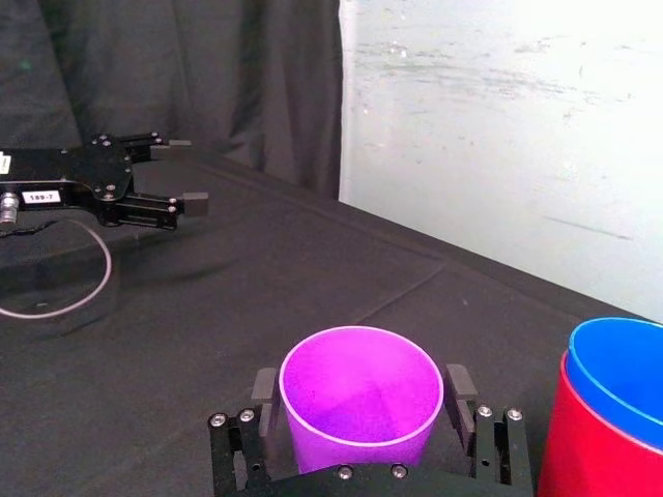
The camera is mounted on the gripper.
what is distance of the purple cup at (359, 399) to the camera
Tell me briefly.
=> The purple cup at (359, 399) sits about 19 cm away.
Which has the larger depth value, the surface at (593, 445) or the surface at (353, 89)? Tell me briefly.
=> The surface at (353, 89), I'd say.
Checking: how far is the surface at (55, 23) from my camera right now? Tell me briefly.
=> About 59 cm from the camera.
Out of the surface at (59, 135) and the surface at (33, 366), which one is the farther away? Tell me briefly.
=> That would be the surface at (59, 135).
Quick one: depth of the surface at (384, 317)? Tell me briefly.
=> That's 33 cm.
Find the depth of the surface at (390, 317). Tell me briefly.
=> It's roughly 33 cm from the lens.
